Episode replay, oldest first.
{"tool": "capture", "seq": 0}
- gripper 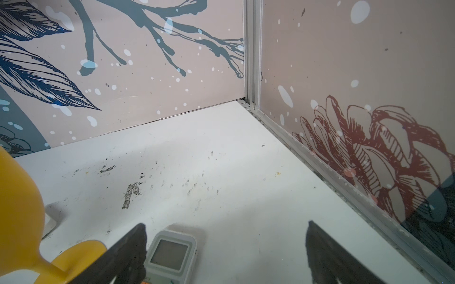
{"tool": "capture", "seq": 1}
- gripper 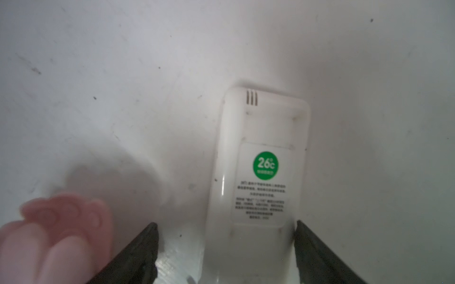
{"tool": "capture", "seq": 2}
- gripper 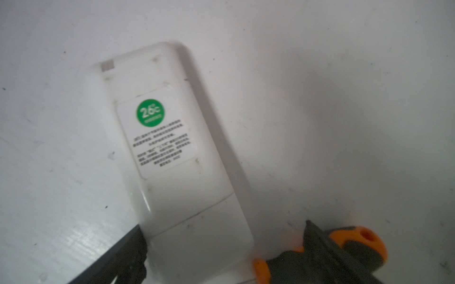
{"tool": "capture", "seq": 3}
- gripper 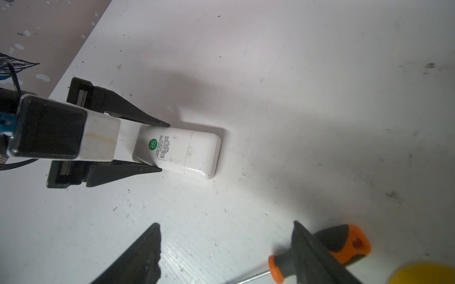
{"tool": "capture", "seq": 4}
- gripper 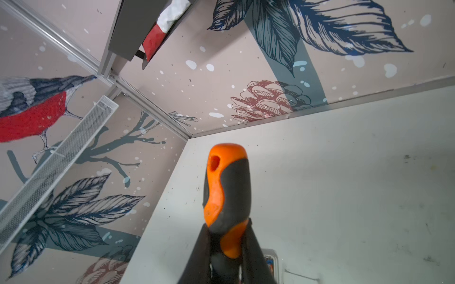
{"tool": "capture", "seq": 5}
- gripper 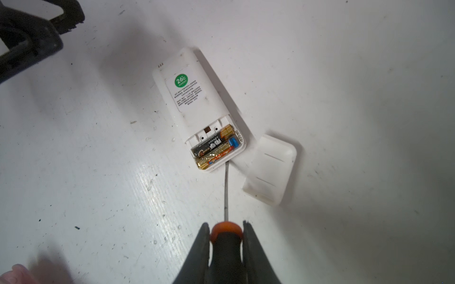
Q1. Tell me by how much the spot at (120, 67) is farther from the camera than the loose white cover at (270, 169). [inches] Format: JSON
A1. {"estimate_in": 2.2}

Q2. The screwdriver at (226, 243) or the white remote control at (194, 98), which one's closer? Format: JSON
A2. {"estimate": "screwdriver"}

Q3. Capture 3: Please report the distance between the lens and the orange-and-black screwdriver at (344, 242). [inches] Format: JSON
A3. {"estimate_in": 4.8}

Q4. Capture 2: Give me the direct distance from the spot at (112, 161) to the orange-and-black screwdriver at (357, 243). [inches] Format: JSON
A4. {"estimate_in": 6.0}

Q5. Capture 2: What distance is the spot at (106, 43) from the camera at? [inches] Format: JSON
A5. {"estimate_in": 4.1}

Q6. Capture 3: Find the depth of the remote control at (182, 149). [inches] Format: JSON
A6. {"estimate_in": 8.0}

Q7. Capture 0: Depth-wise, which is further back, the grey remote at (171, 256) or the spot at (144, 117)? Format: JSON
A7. {"estimate": "spot at (144, 117)"}

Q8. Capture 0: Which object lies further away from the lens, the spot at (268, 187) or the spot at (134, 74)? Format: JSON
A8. {"estimate": "spot at (134, 74)"}

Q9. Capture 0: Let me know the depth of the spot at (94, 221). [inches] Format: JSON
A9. {"estimate_in": 8.9}

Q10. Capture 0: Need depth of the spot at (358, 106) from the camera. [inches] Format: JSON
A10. {"estimate_in": 9.3}

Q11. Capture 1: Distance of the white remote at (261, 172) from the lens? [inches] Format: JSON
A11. {"estimate_in": 3.6}

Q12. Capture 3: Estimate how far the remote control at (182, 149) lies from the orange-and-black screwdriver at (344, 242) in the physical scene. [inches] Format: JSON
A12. {"estimate_in": 7.0}

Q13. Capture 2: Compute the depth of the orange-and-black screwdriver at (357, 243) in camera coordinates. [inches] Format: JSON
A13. {"estimate_in": 3.7}

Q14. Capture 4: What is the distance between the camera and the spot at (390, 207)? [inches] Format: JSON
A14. {"estimate_in": 8.8}

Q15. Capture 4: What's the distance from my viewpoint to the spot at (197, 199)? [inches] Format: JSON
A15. {"estimate_in": 20.0}

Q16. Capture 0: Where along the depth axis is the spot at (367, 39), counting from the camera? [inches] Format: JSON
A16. {"estimate_in": 8.0}

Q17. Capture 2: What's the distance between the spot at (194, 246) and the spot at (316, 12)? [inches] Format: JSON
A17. {"estimate_in": 7.1}

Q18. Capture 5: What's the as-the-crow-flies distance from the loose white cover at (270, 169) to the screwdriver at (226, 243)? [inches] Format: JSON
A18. {"estimate_in": 3.5}

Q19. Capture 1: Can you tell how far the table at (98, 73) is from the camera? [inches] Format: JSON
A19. {"estimate_in": 3.3}

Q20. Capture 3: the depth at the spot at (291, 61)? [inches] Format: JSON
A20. {"estimate_in": 8.2}

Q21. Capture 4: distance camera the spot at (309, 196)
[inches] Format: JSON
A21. {"estimate_in": 11.8}

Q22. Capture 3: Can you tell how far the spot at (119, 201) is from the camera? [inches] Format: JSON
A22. {"estimate_in": 9.5}

